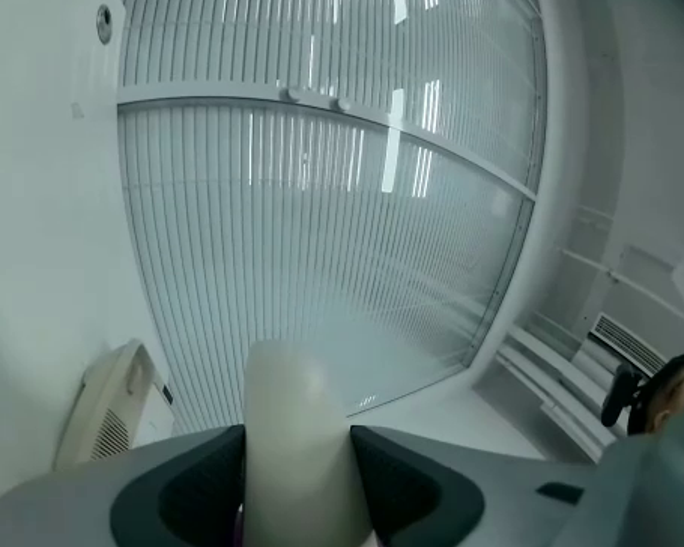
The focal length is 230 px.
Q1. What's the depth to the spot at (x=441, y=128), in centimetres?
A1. The camera is 63.5 centimetres from the spot at (x=441, y=128).

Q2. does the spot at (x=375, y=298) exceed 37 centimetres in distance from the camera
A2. Yes

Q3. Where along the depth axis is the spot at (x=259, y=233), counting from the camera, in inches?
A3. About 19.5 inches from the camera.

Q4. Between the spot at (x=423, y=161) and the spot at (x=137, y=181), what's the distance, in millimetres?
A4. They're about 714 millimetres apart.

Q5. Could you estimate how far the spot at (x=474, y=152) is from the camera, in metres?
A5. Somewhere near 0.730 metres.

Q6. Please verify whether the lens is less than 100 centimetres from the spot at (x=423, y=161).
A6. Yes

